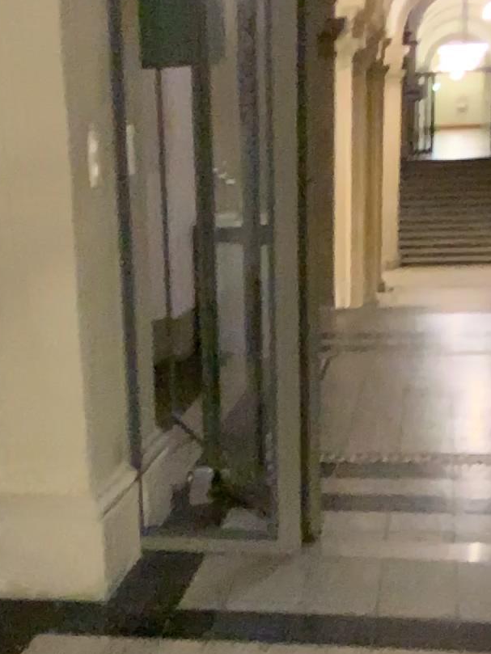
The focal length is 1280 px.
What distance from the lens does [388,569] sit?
3568 mm

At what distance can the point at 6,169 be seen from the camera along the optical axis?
329 cm

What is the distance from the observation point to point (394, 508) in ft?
13.5

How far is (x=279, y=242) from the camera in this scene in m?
3.69

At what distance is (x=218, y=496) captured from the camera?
4238mm

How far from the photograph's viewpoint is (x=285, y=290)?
3795 millimetres

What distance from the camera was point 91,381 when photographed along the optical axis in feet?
11.2

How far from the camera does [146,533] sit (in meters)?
3.93
